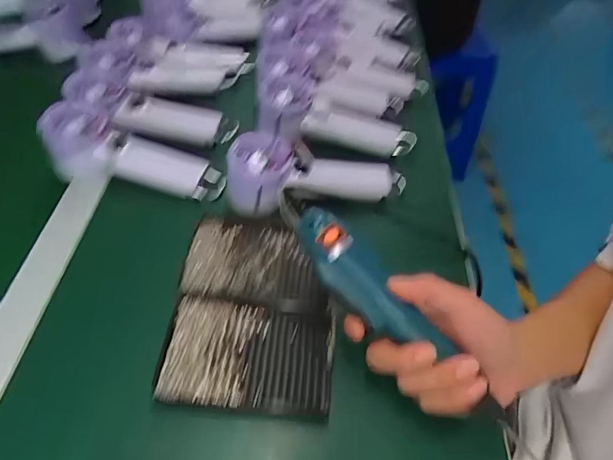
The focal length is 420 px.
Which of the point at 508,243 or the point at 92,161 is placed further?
the point at 508,243

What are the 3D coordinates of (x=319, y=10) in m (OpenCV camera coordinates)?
(0.020, -0.336, 0.636)

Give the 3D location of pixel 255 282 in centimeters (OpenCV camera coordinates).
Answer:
(-4.7, 4.9, 38.6)

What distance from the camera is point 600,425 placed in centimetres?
34.1

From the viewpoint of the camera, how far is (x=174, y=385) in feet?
1.054

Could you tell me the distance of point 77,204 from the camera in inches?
17.88

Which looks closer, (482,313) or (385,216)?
(482,313)

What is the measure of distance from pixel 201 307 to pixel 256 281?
0.054 metres

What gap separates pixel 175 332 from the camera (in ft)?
1.144

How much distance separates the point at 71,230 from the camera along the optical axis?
1.513 feet

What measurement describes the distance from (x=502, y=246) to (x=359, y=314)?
1.219 meters

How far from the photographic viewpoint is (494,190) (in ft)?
4.310

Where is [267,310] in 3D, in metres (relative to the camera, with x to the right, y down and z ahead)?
(-0.034, 0.071, 0.368)

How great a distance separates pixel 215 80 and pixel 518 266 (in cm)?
126.0

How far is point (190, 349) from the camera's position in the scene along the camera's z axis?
0.342 m

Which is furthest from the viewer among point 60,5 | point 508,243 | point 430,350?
point 508,243

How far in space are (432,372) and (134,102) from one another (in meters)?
0.428

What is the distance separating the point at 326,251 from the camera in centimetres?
31.9

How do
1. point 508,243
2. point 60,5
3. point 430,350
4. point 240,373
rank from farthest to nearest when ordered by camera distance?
point 508,243, point 60,5, point 240,373, point 430,350

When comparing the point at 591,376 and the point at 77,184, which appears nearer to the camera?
the point at 591,376

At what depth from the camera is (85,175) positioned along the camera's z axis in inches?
17.52

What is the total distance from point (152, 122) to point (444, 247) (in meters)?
0.369

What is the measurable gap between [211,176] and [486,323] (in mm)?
322
